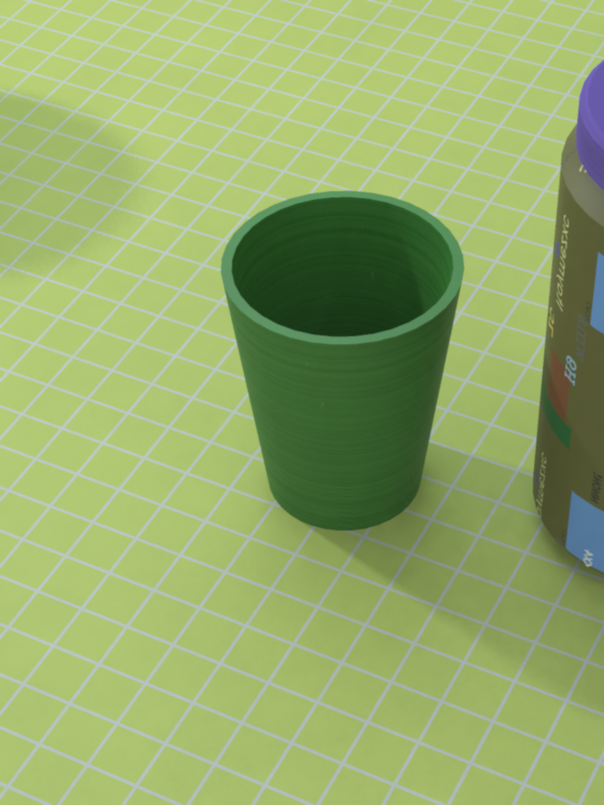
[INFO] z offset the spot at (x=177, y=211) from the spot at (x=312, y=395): 162 mm
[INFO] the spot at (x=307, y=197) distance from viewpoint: 533 mm
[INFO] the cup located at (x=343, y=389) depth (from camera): 500 mm
